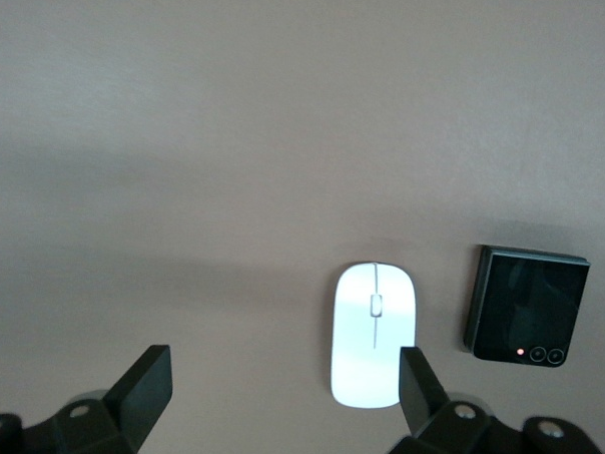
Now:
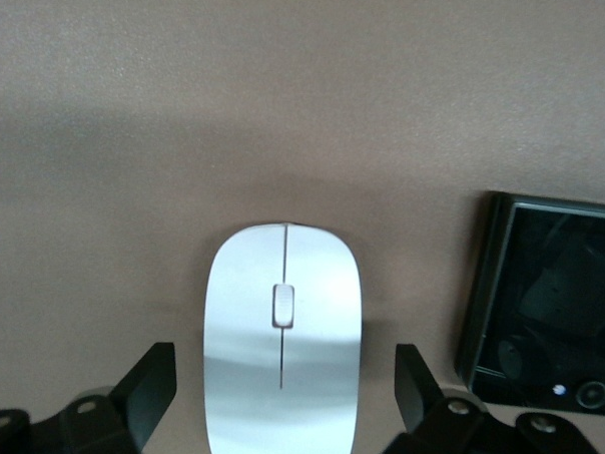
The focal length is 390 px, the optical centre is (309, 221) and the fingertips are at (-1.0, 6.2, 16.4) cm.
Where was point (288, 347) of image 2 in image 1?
[378, 327]
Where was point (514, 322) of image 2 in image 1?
[495, 315]
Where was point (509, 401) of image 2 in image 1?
[493, 358]
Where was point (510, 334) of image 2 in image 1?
[493, 321]
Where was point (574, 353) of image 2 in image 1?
[527, 331]
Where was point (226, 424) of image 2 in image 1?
[345, 366]
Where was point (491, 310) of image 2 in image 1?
[482, 308]
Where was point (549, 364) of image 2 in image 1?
[514, 337]
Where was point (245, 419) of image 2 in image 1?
[354, 364]
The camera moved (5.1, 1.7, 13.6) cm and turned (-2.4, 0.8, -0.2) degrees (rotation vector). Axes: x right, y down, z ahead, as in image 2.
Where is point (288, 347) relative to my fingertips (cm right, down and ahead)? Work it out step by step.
Match in image 1: (378, 327)
Lens distortion: small
With the camera's turn undone = (378, 327) rotated by (2.4, -0.8, 0.2) degrees = (371, 310)
Disparity in x = 371 - 288 = 83 px
Pixels from centre = 371 - 309 = 62 px
Depth = (focal length * move right - pixels from centre * move ahead) / disparity = (390 * 5.1 - 62 * 13.6) / 83 = (1989 - 843.2) / 83 = 1145.8 / 83 = 13.8 cm
Right of the camera = (x - centre x) * depth / focal length = (288 - 309) * 13.8 / 390 = -0.7 cm
Down from the camera = (y - centre y) * depth / focal length = (347 - 221) * 13.8 / 390 = 4.5 cm
From the fingertips = (right, down, depth) - fingertips = (-0.7, 4.5, 13.8) - (-1.0, 6.2, 16.4) = (0.3, -1.7, -2.6) cm
Would closing now pinch that exact spot? no
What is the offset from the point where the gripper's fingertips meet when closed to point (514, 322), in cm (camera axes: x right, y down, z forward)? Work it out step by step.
Match in image 1: (495, 315)
Lens distortion: small
With the camera's turn undone = (495, 315) rotated by (2.4, -0.8, 0.2) degrees = (486, 298)
Disparity in x = 486 - 514 = -28 px
Pixels from centre = 486 - 309 = 177 px
Depth = (focal length * move right - pixels from centre * move ahead) / disparity = (390 * 5.1 - 177 * 13.6) / (-28) = (1989 - 2407.2) / (-28) = -418.2 / (-28) = 14.9 cm
Right of the camera = (x - centre x) * depth / focal length = (514 - 309) * 14.9 / 390 = 7.8 cm
Down from the camera = (y - centre y) * depth / focal length = (322 - 221) * 14.9 / 390 = 3.9 cm
From the fingertips = (right, down, depth) - fingertips = (7.8, 3.9, 14.9) - (-1.0, 6.2, 16.4) = (8.8, -2.3, -1.5) cm
Would closing now pinch that exact spot? no
